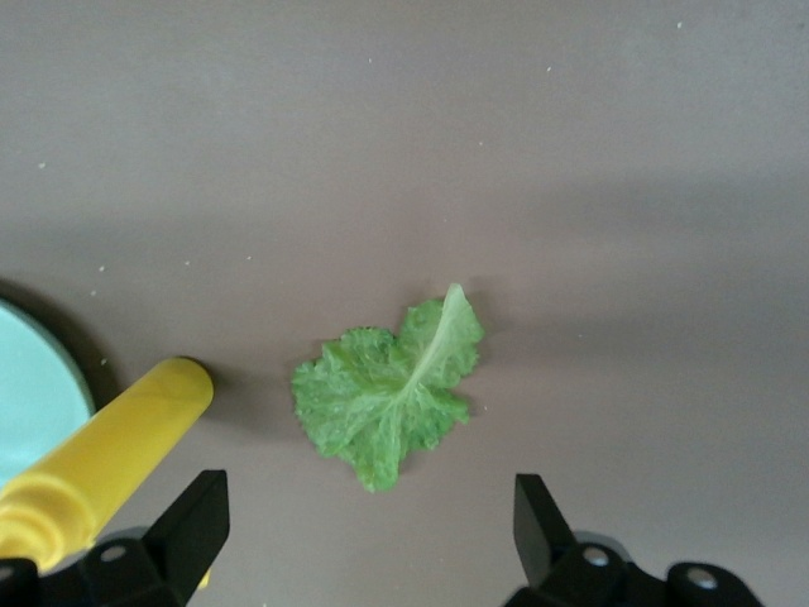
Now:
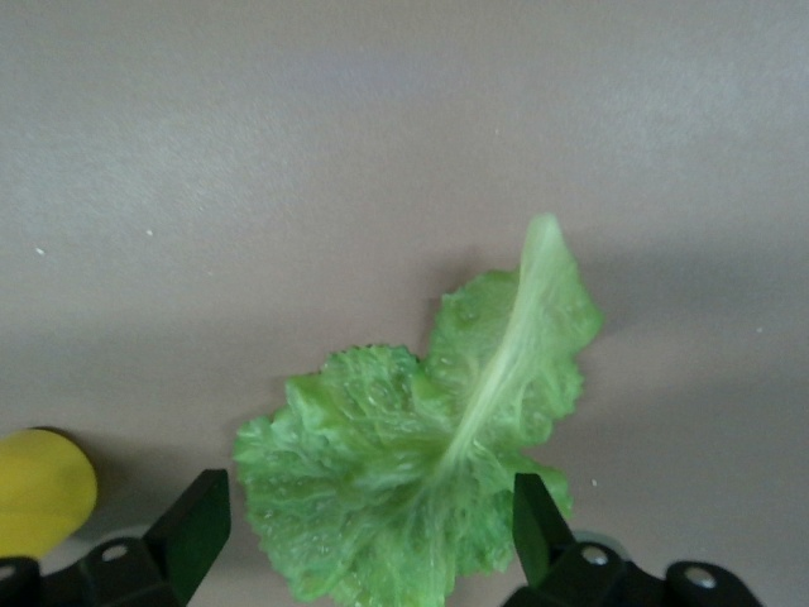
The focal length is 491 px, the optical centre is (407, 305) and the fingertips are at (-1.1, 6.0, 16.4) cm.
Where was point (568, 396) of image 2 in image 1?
[469, 364]
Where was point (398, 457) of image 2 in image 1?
[379, 387]
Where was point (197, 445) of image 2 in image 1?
[270, 372]
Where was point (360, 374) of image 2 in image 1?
[362, 342]
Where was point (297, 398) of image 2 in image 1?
[328, 354]
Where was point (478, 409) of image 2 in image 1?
[420, 369]
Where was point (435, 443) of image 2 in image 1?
[399, 382]
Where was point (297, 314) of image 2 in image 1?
[329, 307]
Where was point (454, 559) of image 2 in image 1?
[407, 441]
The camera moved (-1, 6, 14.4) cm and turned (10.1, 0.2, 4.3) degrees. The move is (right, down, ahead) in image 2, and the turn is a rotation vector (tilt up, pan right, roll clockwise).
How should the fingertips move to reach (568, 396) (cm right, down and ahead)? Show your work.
Match in image 1: (469, 364)
Lens distortion: small
Without the rotation = (469, 364) rotated by (-10.1, -0.2, -4.3) degrees = (477, 449)
Shift in x = 477 - 568 = -91 px
Pixels from centre = 477 - 407 = 70 px
Depth = (focal length * move right - pixels from centre * move ahead) / shift = (491 * (-1) - 70 * 14.4) / (-91) = (-491 - 1008) / (-91) = -1499 / (-91) = 16.5 cm
Right of the camera = (x - centre x) * depth / focal length = (568 - 407) * 16.5 / 491 = 5.4 cm
Down from the camera = (y - centre y) * depth / focal length = (396 - 305) * 16.5 / 491 = 3.1 cm
From the fingertips = (right, down, depth) - fingertips = (5.4, 3.1, 16.5) - (-1.1, 6.0, 16.4) = (6.5, -2.9, 0.1) cm
Between the fingers? no
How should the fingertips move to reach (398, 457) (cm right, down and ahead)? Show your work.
Match in image 1: (379, 387)
Lens distortion: small, but the point shifts too little to triangulate reliably
Estimated depth ~ 17.0 cm
Right of the camera = (x - centre x) * depth / focal length = (398 - 407) * 17.0 / 491 = -0.3 cm
Down from the camera = (y - centre y) * depth / focal length = (457 - 305) * 17.0 / 491 = 5.3 cm
From the fingertips = (right, down, depth) - fingertips = (-0.3, 5.3, 17.0) - (-1.1, 6.0, 16.4) = (0.8, -0.7, 0.6) cm
Between the fingers? maybe
